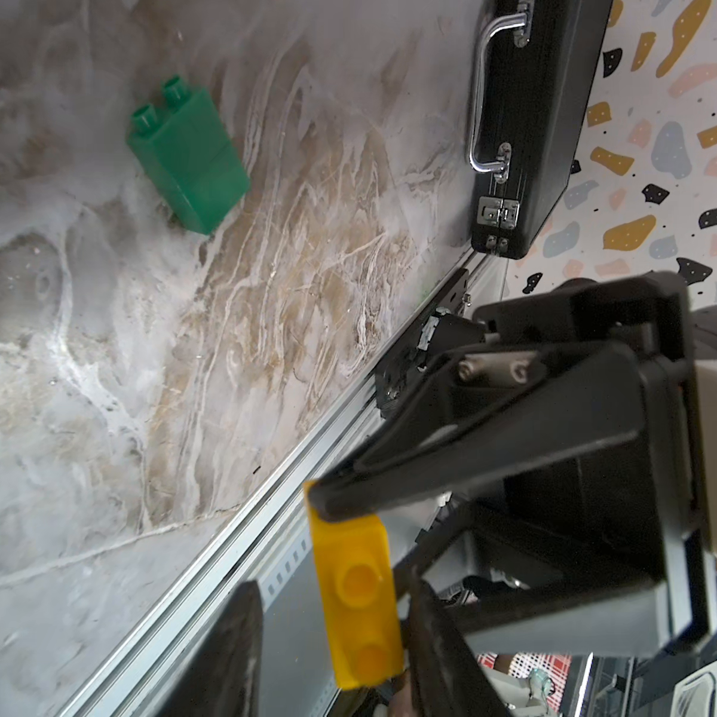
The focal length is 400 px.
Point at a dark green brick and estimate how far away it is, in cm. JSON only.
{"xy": [187, 165], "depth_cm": 15.4}
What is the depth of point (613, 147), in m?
0.520
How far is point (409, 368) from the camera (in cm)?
41.4
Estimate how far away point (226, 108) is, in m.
0.176
